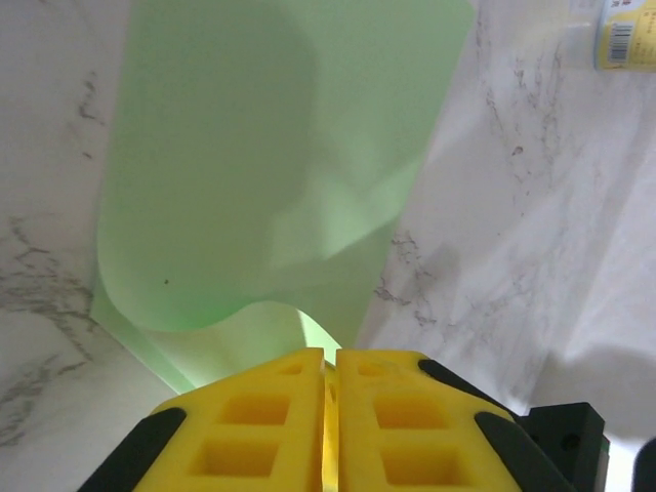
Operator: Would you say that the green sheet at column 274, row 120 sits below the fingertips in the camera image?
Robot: No.
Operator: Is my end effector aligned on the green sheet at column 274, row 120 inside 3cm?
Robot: No.
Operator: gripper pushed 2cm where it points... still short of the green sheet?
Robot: Yes.
